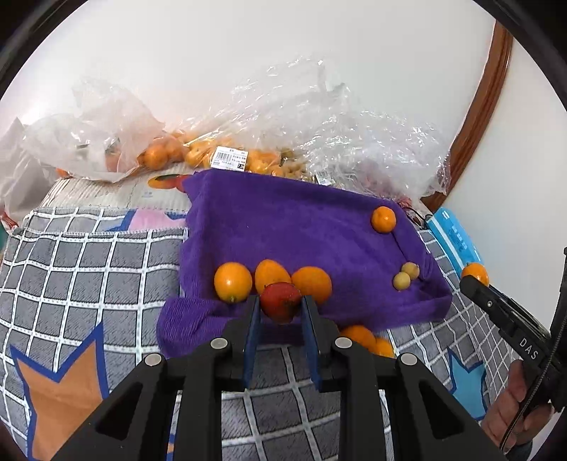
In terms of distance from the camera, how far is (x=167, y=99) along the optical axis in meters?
0.29

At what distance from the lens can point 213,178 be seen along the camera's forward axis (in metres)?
0.25

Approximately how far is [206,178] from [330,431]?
288 millimetres

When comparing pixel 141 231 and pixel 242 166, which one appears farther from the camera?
pixel 242 166

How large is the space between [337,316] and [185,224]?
18.3cm

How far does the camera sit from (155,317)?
14.8 cm

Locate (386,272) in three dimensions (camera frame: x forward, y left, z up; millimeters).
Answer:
(270, -144, -36)

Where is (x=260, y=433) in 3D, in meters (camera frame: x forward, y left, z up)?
(0.114, 0.014, -0.136)

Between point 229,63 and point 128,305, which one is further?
point 229,63

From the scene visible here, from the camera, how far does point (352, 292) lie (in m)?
0.23

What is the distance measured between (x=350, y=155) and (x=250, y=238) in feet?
0.73

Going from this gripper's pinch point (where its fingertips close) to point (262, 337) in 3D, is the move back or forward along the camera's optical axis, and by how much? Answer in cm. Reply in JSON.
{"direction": "forward", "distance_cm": 2.6}

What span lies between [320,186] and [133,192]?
267mm

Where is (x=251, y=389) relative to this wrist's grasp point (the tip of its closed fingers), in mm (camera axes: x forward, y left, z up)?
(8, 22, -74)

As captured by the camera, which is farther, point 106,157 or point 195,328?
point 106,157

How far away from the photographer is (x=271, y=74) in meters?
0.25

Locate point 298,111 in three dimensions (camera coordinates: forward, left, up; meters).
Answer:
(0.317, -0.032, 0.227)

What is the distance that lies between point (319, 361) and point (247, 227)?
199 millimetres

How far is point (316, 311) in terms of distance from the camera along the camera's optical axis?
0.331 feet

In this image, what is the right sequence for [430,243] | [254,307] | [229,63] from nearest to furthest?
1. [254,307]
2. [229,63]
3. [430,243]

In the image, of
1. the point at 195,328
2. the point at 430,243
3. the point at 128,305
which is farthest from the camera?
the point at 430,243

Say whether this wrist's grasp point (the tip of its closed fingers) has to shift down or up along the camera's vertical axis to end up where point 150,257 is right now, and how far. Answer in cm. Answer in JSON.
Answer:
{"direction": "up", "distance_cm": 2.4}

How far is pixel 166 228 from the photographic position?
0.710ft

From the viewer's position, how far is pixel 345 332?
166mm

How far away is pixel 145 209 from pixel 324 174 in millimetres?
273

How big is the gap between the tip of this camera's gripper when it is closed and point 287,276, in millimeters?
61

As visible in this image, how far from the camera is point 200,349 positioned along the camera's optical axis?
0.236 feet
